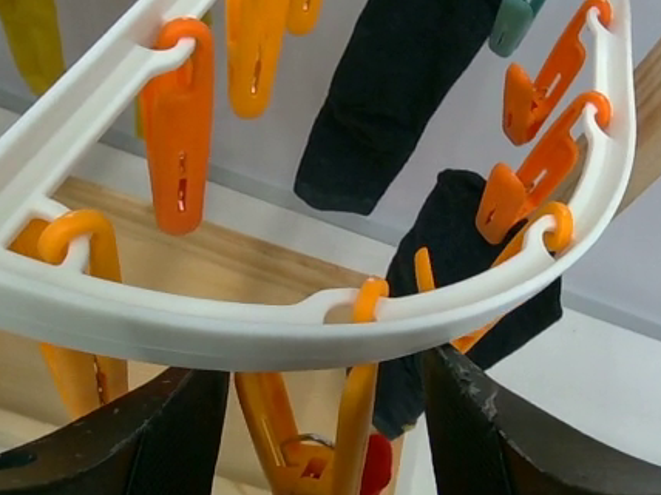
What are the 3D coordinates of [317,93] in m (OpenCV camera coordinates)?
(-0.012, -0.148, 0.585)

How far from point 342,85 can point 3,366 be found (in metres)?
0.365

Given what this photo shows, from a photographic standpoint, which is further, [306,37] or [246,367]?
[306,37]

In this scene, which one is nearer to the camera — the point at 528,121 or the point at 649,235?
the point at 528,121

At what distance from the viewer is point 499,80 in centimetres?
52.5

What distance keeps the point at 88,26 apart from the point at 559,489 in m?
0.631

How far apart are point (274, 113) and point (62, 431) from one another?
0.557 meters

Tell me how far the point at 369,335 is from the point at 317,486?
0.140 ft

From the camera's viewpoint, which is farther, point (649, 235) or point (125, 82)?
point (649, 235)

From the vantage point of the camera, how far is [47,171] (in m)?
0.102

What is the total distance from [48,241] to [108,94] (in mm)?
34

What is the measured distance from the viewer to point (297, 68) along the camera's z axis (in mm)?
568

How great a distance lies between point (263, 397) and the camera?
0.413 feet

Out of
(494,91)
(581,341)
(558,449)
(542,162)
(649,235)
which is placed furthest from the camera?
(581,341)

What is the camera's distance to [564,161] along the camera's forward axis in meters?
0.192

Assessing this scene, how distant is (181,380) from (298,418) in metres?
0.455

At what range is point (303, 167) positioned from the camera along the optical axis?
50.3 centimetres

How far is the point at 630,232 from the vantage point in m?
0.624

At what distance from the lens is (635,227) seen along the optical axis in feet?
2.028

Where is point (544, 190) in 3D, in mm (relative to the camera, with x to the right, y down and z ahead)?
(71, -19, 200)

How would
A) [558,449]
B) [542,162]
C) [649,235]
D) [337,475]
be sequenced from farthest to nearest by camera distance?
[649,235], [542,162], [337,475], [558,449]

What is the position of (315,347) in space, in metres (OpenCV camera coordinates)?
(-0.002, 0.017, 0.105)

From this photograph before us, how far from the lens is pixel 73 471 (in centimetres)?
6.9
